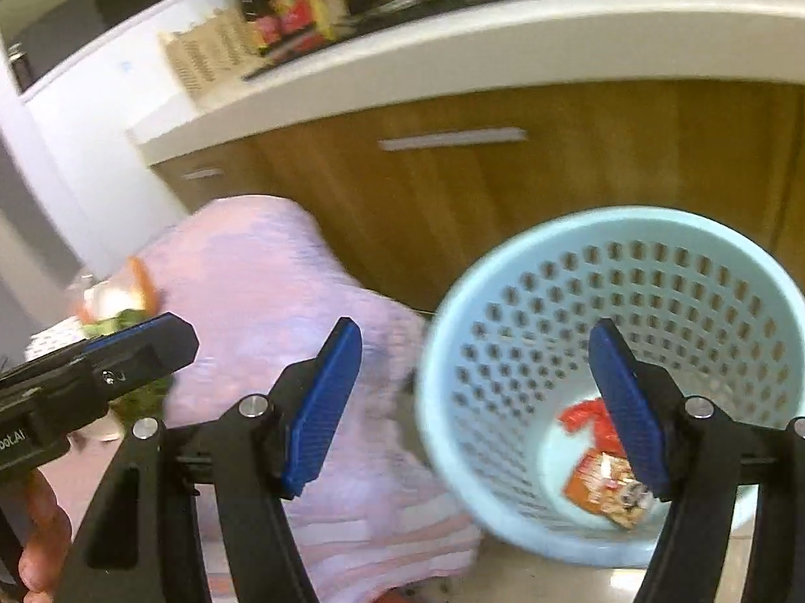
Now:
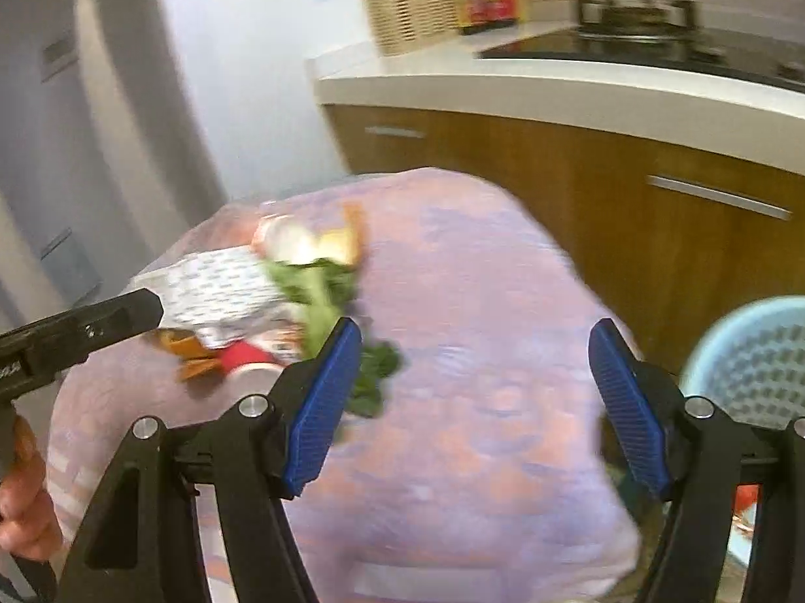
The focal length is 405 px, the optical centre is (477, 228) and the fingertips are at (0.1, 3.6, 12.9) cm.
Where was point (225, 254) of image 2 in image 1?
[59, 327]
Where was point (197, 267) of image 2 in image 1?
[40, 343]
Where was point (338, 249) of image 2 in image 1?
[136, 297]
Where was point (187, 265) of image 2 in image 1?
[35, 342]
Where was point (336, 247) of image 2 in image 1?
[135, 296]
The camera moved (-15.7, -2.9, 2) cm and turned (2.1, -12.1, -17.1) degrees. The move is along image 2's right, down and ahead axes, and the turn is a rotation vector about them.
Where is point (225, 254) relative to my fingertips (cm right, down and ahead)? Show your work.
Match in image 1: (59, 327)
Lens distortion: too large to triangulate
Depth ≈ 26.3 cm
Right of the camera ≈ -19.0 cm
Down from the camera ≈ 2.0 cm
From the fingertips = (right, down, depth) − fingertips = (-19.0, 2.0, 26.3) − (0.1, 3.6, 12.9) = (-19.1, -1.6, 13.4) cm
Is that point where the fingertips would close? no
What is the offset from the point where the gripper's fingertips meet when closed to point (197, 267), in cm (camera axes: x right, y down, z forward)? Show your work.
Match in image 1: (40, 343)
Lens distortion: too large to triangulate
Depth ≈ 24.5 cm
Right of the camera ≈ -20.7 cm
Down from the camera ≈ 2.9 cm
From the fingertips = (right, down, depth) − fingertips = (-20.7, 2.9, 24.5) − (0.1, 3.6, 12.9) = (-20.8, -0.7, 11.6) cm
Is that point where the fingertips would close? no
